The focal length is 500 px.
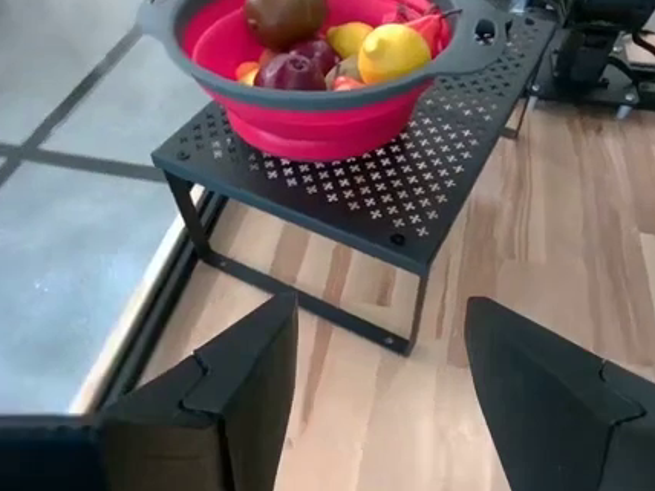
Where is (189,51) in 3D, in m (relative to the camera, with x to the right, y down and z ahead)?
(-0.092, -0.130, 0.331)

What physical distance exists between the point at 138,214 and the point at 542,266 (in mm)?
1500

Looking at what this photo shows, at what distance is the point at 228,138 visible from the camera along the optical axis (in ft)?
1.226

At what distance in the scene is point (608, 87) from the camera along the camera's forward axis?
0.584 metres

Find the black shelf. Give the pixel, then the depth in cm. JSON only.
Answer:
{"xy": [354, 190], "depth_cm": 33.6}

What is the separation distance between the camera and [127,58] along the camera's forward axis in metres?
2.357

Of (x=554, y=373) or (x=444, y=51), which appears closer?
(x=554, y=373)

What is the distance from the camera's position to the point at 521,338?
0.266ft

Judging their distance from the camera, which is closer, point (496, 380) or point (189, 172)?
point (496, 380)

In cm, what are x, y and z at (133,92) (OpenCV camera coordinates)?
(-84.5, -67.0, 217.6)

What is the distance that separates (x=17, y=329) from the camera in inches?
56.73

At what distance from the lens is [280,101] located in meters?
0.272

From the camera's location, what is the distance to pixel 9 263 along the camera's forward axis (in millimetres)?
1599

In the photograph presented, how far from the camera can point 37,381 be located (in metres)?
1.331

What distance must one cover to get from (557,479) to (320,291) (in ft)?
1.258

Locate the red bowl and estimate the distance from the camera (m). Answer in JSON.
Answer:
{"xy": [179, 22], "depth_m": 0.331}

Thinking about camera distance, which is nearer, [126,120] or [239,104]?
[239,104]

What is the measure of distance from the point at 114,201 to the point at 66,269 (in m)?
0.302

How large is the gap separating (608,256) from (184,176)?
1.266 ft
